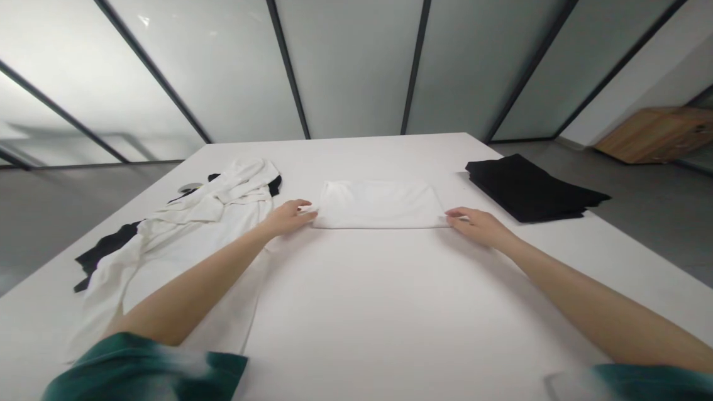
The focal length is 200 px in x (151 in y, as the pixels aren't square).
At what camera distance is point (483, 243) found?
1.223 ft

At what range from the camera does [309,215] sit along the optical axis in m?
0.406

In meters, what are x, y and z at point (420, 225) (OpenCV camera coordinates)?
(0.149, 0.075, 0.461)

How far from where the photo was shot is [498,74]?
5.081ft

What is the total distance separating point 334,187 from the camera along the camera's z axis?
555 mm

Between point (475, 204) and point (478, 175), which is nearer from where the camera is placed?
point (475, 204)

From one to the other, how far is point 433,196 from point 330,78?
5.568ft

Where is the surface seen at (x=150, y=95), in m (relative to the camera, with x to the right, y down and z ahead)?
(-1.694, -1.144, 1.533)

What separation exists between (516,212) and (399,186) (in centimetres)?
29.5

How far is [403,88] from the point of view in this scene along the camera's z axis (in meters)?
1.660

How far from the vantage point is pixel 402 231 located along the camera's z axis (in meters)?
0.456

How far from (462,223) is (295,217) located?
331mm

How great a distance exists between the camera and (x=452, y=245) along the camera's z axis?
427 mm

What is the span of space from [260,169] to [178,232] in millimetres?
322

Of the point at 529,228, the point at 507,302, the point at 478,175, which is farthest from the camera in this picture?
the point at 478,175

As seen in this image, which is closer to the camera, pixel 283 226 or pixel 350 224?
pixel 283 226

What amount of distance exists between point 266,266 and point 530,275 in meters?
0.458

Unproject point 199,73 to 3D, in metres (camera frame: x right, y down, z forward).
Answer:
(-1.247, -1.339, 1.462)

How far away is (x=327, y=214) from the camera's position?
0.480 metres

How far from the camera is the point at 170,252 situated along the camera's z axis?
1.343ft

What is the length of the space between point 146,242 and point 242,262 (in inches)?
10.51

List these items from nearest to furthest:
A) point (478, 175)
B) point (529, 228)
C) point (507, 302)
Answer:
point (507, 302)
point (529, 228)
point (478, 175)

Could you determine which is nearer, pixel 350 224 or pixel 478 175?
pixel 350 224
